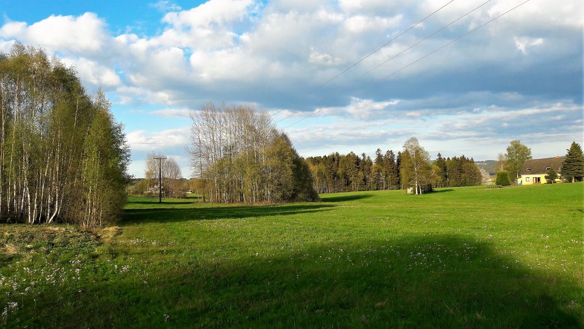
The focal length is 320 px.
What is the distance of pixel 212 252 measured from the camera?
12305 millimetres

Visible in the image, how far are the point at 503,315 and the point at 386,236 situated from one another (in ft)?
33.6

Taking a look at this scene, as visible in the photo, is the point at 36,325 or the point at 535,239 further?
the point at 535,239

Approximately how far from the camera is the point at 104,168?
2234 cm

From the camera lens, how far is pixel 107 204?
21.9 meters

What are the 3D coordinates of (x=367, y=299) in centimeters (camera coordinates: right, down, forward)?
(162, 289, 685)

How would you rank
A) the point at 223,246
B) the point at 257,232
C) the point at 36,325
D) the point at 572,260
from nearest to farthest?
1. the point at 36,325
2. the point at 572,260
3. the point at 223,246
4. the point at 257,232

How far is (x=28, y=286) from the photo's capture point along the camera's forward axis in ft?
26.9

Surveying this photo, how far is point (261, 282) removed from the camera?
836cm

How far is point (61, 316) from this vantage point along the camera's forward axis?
6273mm

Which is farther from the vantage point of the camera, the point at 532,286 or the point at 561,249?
the point at 561,249

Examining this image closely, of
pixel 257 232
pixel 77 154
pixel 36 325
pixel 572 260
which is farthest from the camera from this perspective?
pixel 77 154

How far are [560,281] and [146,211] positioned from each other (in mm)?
39084

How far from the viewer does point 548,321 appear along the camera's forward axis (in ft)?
17.7

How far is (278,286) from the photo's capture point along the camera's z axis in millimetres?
7953

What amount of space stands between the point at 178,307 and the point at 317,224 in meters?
15.4

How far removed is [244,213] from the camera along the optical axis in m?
34.1

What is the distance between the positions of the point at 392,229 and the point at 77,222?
2147cm

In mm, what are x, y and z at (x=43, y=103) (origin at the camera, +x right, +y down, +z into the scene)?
(-20390, -5032, 26219)

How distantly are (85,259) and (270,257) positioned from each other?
650 centimetres

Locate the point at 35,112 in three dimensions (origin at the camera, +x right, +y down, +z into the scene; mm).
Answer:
(-20634, -4178, 25688)

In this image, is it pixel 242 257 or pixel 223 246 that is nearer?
pixel 242 257

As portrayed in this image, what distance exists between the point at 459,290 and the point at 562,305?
5.79ft
